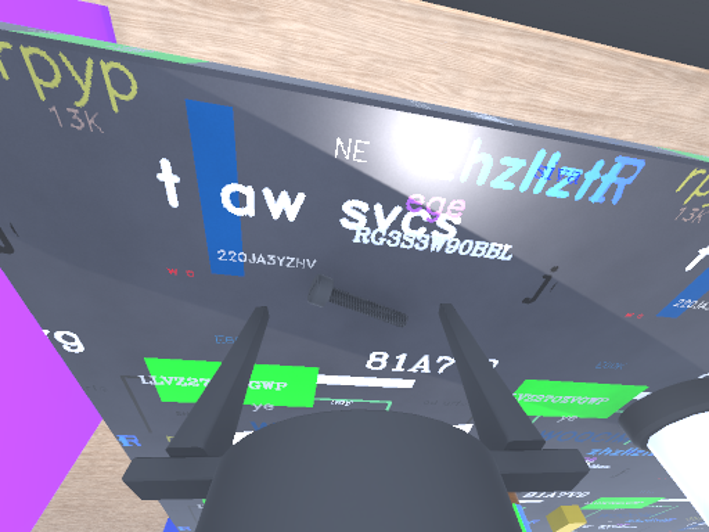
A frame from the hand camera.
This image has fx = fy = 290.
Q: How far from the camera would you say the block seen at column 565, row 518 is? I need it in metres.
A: 0.404m
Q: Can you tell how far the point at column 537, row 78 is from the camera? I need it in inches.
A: 26.2in
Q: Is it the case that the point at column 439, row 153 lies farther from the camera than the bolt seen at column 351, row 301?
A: no
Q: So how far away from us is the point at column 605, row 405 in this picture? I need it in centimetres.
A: 24.3cm
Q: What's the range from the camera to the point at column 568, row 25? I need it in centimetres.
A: 53.5cm
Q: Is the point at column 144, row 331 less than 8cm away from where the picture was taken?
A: no
